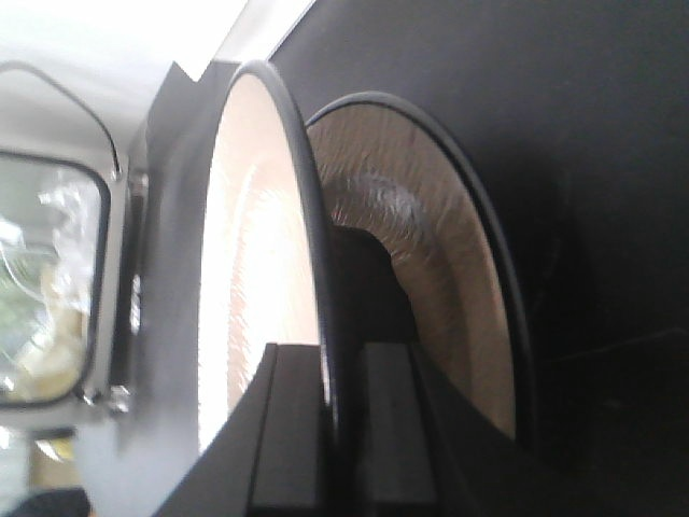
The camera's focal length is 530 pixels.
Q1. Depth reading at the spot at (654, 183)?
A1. 6.5 in

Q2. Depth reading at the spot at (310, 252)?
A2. 4.5 in

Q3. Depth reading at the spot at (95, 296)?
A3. 32.9 in

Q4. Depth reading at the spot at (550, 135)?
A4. 7.9 in

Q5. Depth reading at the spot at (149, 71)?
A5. 36.4 in

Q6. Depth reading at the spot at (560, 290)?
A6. 7.4 in

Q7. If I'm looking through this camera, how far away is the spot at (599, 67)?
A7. 7.3 in

